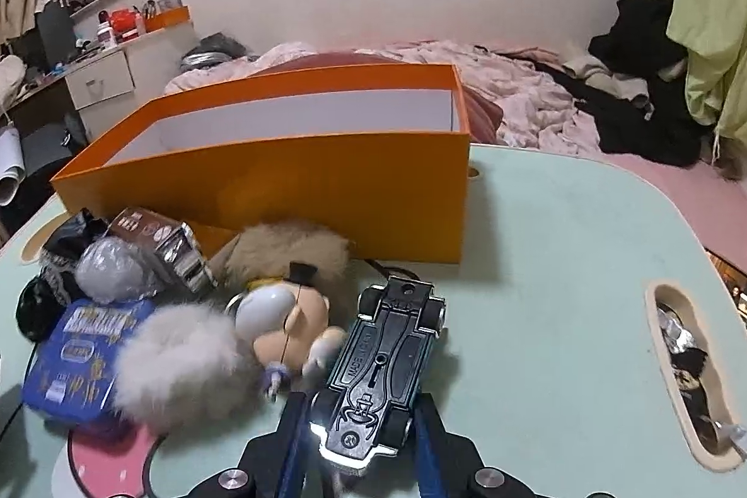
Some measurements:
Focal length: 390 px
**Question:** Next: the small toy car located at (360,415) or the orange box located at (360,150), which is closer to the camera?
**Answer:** The small toy car.

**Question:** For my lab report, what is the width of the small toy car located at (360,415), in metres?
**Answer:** 0.025 m.

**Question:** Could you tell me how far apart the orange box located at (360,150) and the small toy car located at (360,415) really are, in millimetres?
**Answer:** 96 mm.

